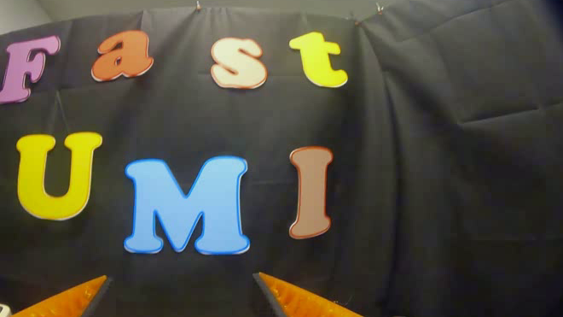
[request] Give me the depth of the surface at (374, 220).
[reply] ~853 millimeters
[request] what is distance of the surface at (229, 235) to the camera
[reply] ~725 millimeters
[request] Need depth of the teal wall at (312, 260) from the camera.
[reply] This image doesn't seem to have a teal wall in it.
